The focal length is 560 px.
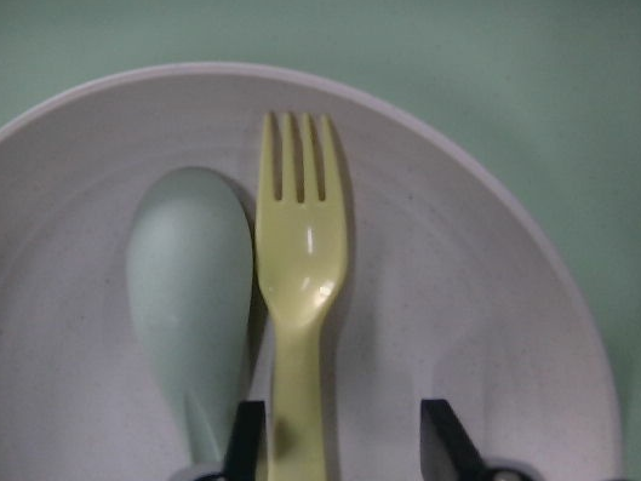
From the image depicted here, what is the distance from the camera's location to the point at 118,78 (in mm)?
134

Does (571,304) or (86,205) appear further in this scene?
(86,205)

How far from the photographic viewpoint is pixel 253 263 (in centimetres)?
15.6

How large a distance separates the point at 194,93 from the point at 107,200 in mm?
44

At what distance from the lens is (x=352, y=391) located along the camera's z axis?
16.0cm

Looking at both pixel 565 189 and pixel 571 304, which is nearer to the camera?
pixel 571 304

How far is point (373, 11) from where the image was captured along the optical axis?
6.10 inches

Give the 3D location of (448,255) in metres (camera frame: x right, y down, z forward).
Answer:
(0.034, 0.004, 0.151)

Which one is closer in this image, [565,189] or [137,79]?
[137,79]

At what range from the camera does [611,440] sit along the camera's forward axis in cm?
13.2

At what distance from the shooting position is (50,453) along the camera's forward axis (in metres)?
0.170

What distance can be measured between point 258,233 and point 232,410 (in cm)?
4.9

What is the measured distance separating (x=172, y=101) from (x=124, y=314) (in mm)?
66

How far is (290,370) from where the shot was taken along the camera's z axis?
153 mm

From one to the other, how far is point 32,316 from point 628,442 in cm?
17.5

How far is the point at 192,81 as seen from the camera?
135 millimetres

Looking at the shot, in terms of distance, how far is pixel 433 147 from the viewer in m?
0.130

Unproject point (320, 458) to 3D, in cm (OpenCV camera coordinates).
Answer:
(0.0, 6.0, 15.5)

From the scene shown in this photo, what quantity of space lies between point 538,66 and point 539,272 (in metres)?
0.058

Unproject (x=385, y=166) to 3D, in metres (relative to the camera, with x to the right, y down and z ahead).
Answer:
(0.017, -0.019, 0.144)

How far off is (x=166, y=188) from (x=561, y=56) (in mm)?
112
